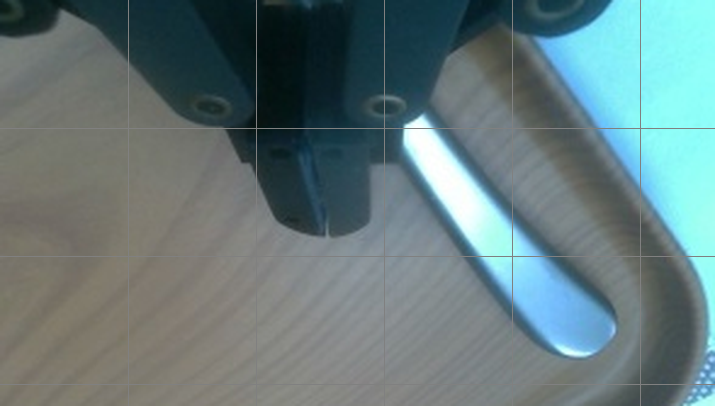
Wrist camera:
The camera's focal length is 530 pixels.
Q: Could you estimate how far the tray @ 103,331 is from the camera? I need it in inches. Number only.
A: 5.1
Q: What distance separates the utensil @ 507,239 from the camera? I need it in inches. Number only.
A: 4.4
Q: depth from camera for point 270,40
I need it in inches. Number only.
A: 3.2
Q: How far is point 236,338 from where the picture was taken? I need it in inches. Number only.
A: 5.0
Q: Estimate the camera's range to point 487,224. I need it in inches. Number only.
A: 4.4
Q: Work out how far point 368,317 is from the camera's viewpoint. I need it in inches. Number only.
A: 4.9
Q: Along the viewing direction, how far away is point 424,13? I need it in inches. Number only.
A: 2.2
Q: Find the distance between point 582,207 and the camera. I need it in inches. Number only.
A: 4.5
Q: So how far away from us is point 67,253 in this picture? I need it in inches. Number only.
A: 5.0
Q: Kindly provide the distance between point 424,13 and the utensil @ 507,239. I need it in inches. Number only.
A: 2.7
